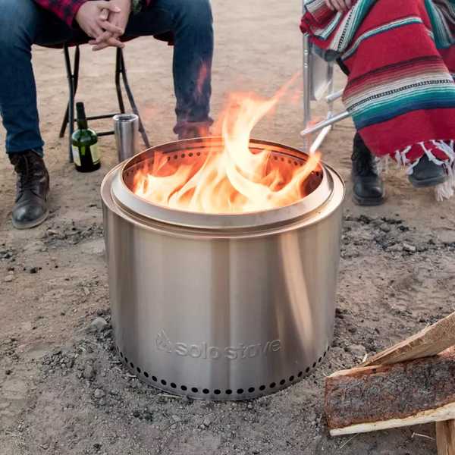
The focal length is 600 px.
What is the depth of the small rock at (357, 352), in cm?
192.4
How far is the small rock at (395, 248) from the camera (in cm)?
255.1
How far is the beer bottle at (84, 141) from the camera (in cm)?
322.3
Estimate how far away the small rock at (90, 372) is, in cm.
182.2
